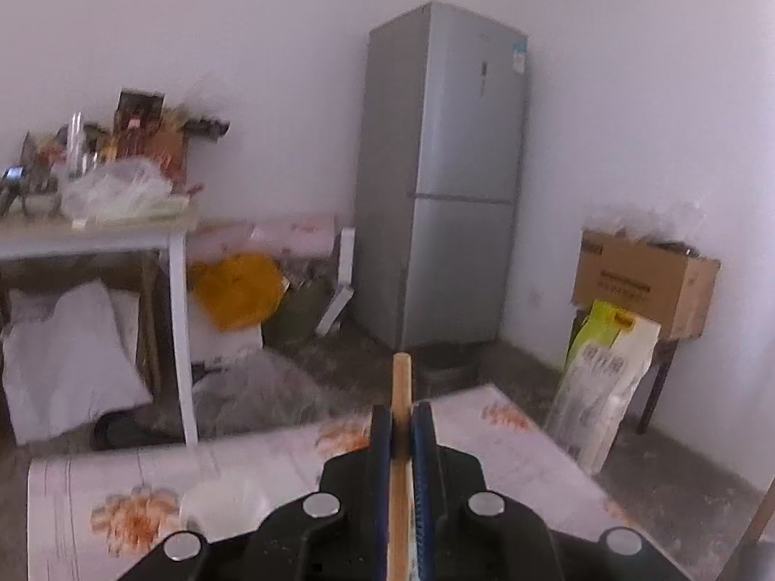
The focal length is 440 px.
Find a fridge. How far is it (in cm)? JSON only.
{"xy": [447, 74], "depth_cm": 167.1}
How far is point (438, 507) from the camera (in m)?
0.080
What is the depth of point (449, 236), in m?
1.931
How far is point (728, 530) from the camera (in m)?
0.952
